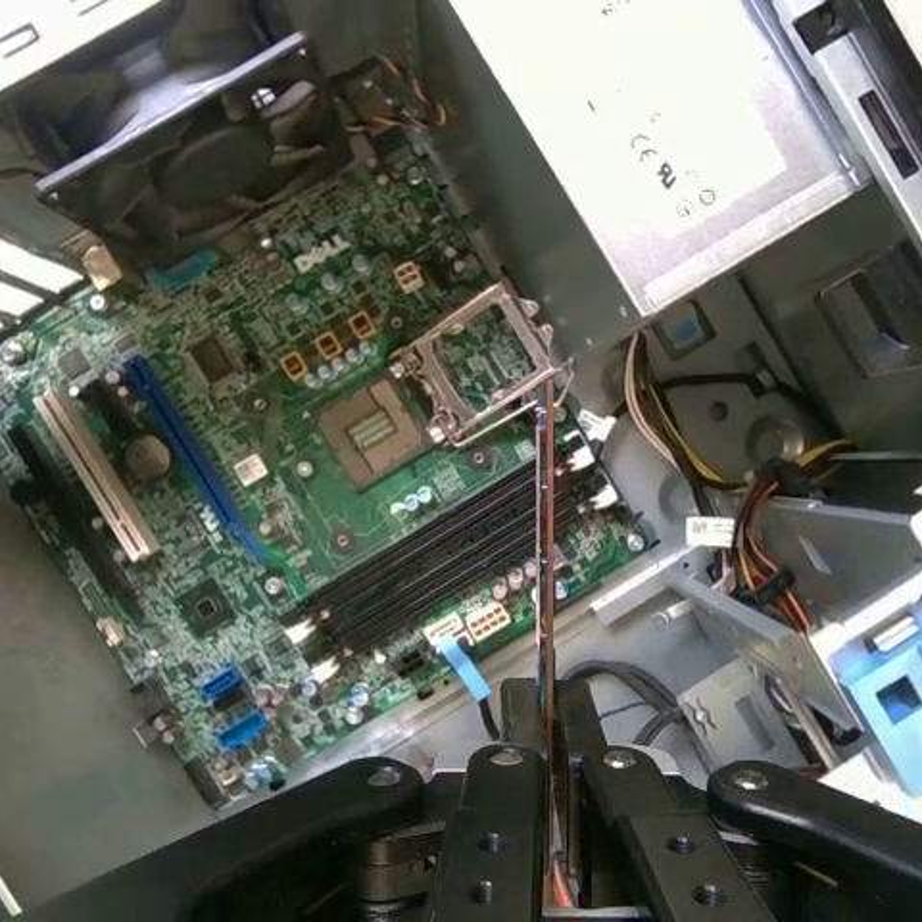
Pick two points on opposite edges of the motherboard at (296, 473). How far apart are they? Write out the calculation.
Real size ≈ 24.7 cm
Edge pixels: (79, 595), (545, 335)
Size in the image = √((545 − 79)² + (595 − 335)²) = 534 px
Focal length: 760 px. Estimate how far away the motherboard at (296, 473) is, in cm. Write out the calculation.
Depth = focal length × real size / size in the image = 760 × 24.7 / 534 = 35.2 cm
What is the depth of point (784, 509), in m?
0.312
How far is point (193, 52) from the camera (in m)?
0.215
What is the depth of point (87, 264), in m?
0.327
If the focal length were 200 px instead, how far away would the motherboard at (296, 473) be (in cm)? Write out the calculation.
Depth = focal length × real size / size in the image = 200 × 24.7 / 534 = 9.3 cm
